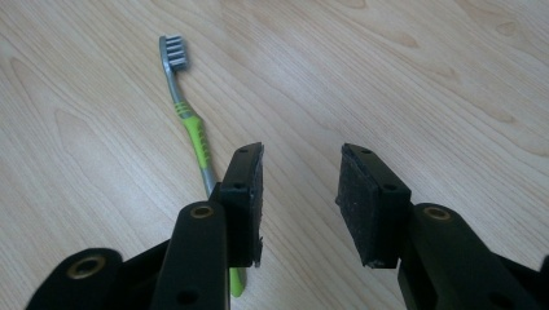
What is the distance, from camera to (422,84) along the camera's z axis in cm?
20.1

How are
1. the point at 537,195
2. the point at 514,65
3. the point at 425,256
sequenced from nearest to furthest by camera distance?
the point at 425,256 → the point at 537,195 → the point at 514,65

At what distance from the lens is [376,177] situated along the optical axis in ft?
0.261

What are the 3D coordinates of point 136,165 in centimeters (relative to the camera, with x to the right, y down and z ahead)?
(-9.4, 0.8, 19.1)

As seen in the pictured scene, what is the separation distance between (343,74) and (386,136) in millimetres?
54

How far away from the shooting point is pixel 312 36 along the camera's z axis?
0.696 feet

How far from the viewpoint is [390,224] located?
7.5 cm

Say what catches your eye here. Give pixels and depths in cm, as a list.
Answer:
- toothbrush (189,129): 18.6 cm

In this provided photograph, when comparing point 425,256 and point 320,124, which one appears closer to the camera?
point 425,256

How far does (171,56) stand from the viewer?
198 millimetres

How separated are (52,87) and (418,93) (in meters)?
0.267

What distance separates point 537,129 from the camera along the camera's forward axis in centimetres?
19.2

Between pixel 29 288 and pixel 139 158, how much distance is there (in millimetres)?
102

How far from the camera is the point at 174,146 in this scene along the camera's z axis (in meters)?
0.194

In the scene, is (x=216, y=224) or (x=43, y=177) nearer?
(x=216, y=224)

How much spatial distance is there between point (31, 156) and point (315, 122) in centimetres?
19.9

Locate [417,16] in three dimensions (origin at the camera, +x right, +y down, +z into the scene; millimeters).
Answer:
(110, -107, 215)

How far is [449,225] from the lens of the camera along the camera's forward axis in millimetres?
65
